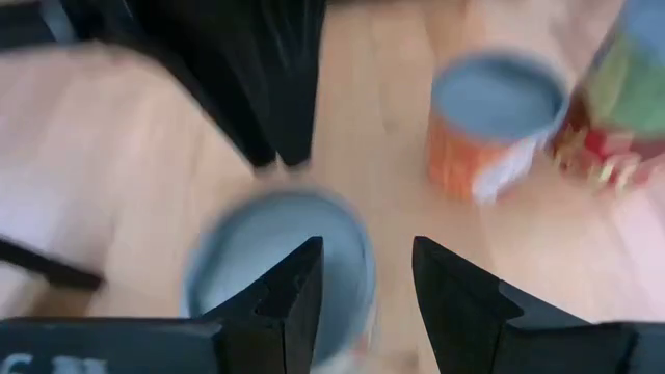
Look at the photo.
**Question:** I'd like the distance from the camera to point column 193, row 211. [mm]
**Answer:** Roughly 225 mm

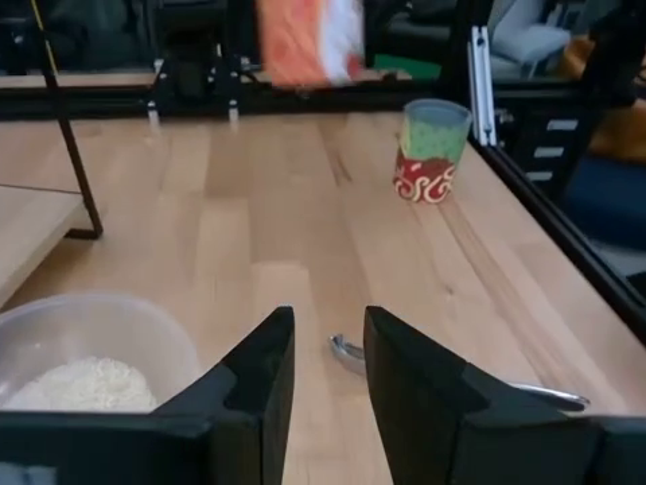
**Question:** I'd like the distance from the camera to point column 431, row 408. [mm]
**Answer:** Roughly 68 mm

